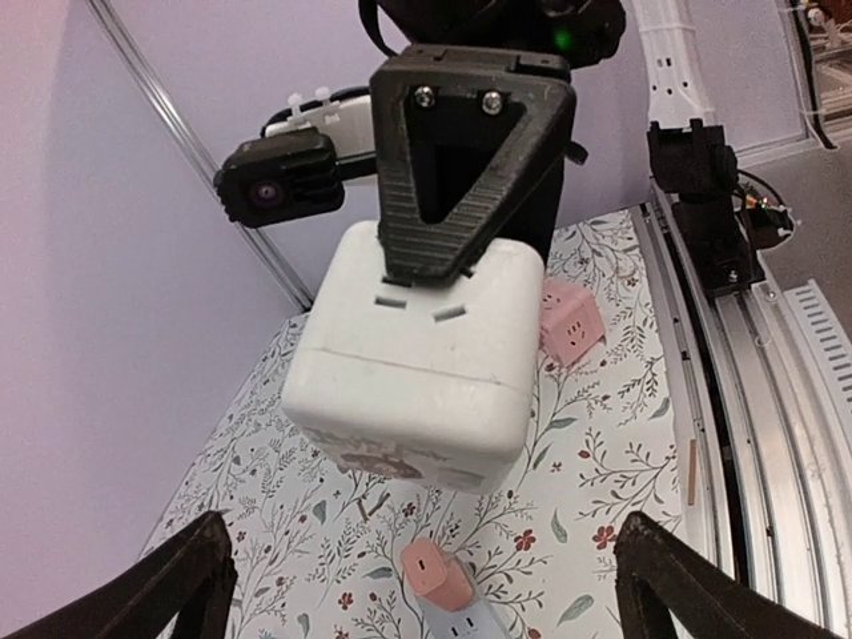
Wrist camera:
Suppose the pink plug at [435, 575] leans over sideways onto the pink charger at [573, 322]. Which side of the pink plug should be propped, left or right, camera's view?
right

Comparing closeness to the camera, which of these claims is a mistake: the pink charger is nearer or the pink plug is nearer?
the pink charger is nearer

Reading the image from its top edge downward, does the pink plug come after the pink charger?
yes

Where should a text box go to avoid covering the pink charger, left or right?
left

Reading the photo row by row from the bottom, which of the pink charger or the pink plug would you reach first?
the pink plug

